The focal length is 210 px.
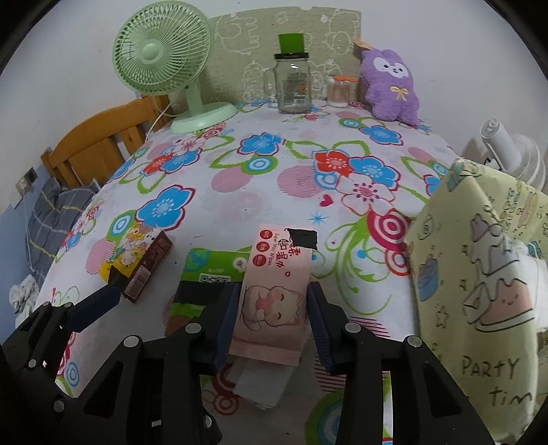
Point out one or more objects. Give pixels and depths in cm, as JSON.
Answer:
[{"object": "pink wipes pack", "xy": [274, 291], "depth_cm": 11.6}]

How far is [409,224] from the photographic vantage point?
17.8 cm

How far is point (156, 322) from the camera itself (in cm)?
14.2

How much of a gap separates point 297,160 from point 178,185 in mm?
163

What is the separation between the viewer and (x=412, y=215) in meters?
0.185

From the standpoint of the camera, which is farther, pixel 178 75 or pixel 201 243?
pixel 178 75

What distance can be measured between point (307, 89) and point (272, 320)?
425 millimetres

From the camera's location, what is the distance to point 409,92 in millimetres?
309

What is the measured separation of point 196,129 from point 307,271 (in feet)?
1.360

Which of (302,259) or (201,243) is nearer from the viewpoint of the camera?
(302,259)

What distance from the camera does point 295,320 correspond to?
108 millimetres

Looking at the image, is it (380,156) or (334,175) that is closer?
(334,175)

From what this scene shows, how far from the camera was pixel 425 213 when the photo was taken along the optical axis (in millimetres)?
119

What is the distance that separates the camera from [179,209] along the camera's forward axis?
0.228 m

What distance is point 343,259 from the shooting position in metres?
0.164

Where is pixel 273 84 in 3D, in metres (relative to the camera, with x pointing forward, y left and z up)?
(0.455, -0.004, 0.397)

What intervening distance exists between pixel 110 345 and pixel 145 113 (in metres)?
0.638

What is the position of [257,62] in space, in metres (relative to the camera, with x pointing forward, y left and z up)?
(0.409, 0.038, 0.444)
